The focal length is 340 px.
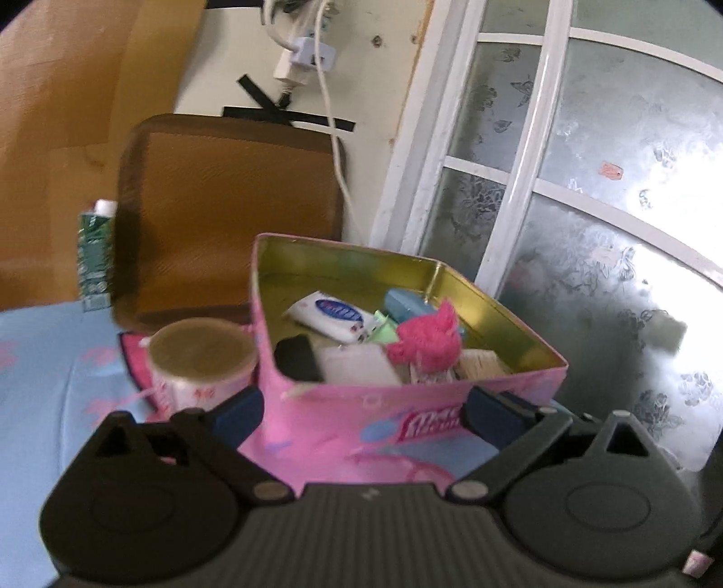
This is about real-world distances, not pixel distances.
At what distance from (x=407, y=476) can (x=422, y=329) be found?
139 mm

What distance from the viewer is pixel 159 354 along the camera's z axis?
0.195 m

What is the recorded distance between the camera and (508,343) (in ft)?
1.296

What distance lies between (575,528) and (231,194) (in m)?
0.477

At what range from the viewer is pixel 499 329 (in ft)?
1.358

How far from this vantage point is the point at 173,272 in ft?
1.331

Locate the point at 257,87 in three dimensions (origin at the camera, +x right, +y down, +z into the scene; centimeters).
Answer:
(-15.8, -31.4, 37.7)

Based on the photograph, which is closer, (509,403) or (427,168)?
(509,403)

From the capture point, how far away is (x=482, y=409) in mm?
120

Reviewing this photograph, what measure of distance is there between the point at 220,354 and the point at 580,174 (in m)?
0.468

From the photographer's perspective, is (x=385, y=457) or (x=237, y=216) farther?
(x=237, y=216)

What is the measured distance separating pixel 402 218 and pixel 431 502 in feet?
2.023

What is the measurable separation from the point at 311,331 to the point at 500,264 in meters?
0.289

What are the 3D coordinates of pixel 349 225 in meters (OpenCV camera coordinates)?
(-0.037, -0.156, 0.606)

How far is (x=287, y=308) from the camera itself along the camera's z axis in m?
0.394

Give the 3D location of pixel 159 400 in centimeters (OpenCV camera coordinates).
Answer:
(-14.9, 6.4, 19.8)

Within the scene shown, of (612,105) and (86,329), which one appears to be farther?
(612,105)

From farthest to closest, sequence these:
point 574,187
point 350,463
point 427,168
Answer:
point 427,168
point 574,187
point 350,463

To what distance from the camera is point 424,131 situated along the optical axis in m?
0.555

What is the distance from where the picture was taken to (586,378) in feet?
1.277

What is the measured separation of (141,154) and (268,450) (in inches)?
14.63

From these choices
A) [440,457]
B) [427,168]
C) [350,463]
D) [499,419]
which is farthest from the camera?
[427,168]

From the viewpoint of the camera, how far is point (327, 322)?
366 mm
